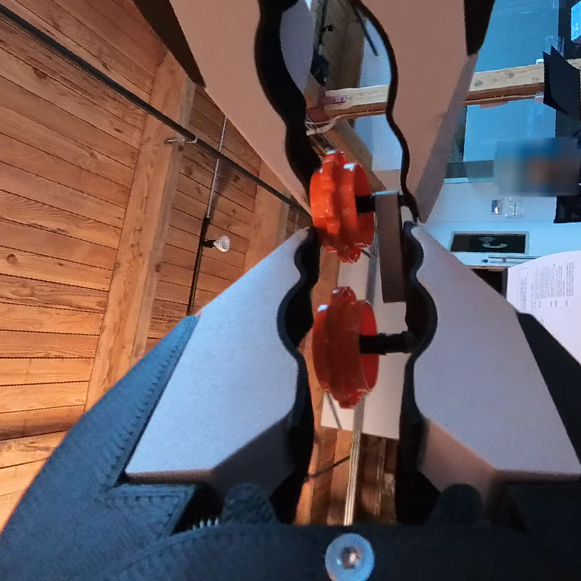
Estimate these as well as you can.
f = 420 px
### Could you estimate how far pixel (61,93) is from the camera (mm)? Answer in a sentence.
The estimated depth of pixel (61,93) from the camera is 2407 mm.

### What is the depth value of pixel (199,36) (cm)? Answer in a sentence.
The range from the camera to pixel (199,36) is 11.3 cm.

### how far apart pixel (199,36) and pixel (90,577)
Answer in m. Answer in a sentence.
The segment joining pixel (199,36) and pixel (90,577) has a length of 0.116 m.

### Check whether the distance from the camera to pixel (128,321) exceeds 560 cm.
No

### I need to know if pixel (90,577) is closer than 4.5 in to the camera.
Yes

